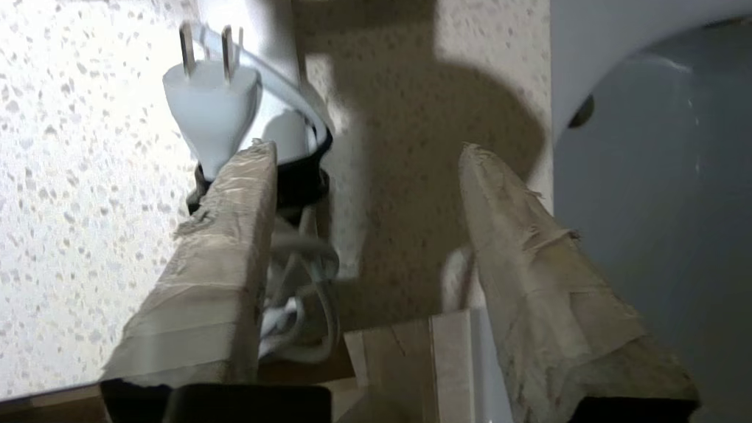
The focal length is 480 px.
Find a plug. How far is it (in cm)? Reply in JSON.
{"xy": [211, 88], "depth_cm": 15.1}
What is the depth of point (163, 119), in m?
0.211
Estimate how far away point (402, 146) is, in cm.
22.8
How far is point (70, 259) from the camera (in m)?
0.219
